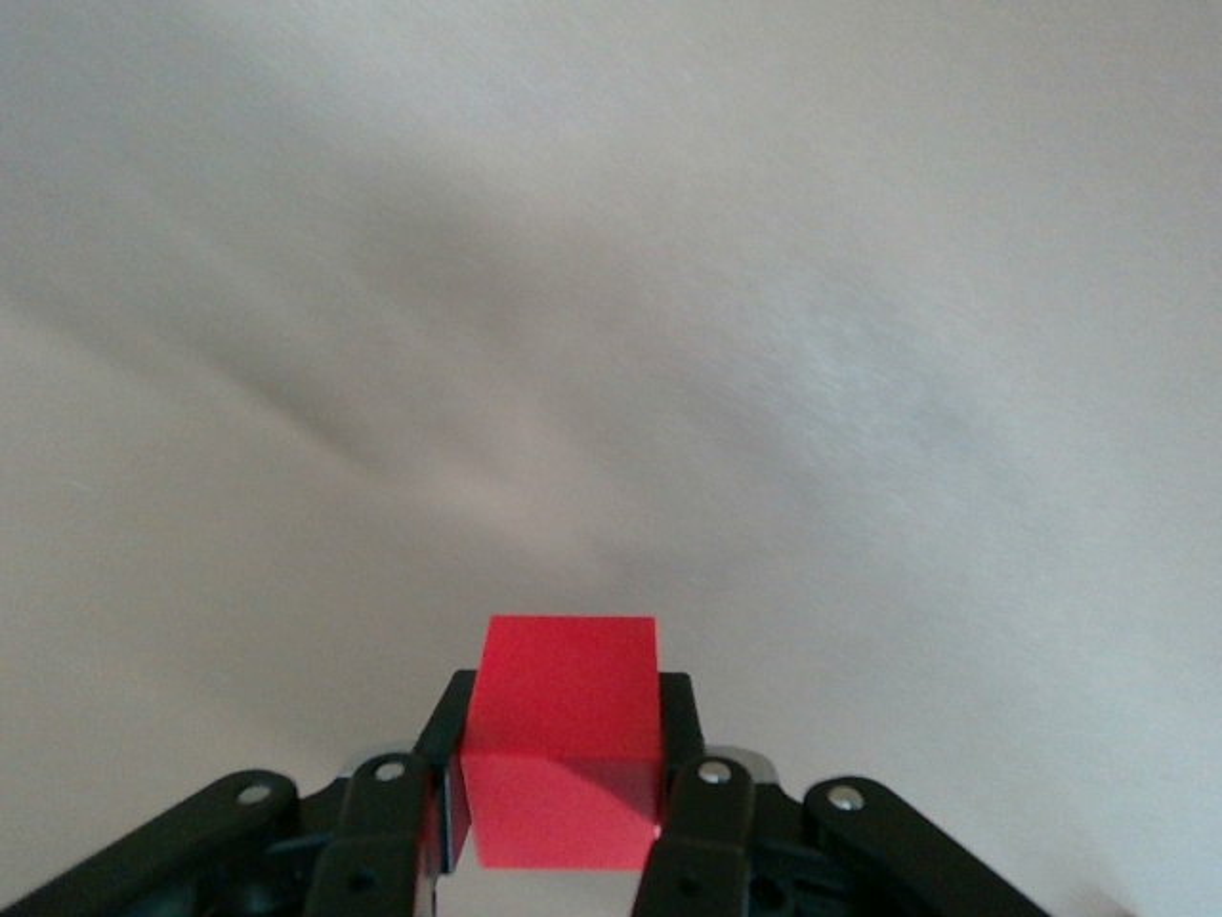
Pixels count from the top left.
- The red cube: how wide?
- roughly 1.3 in
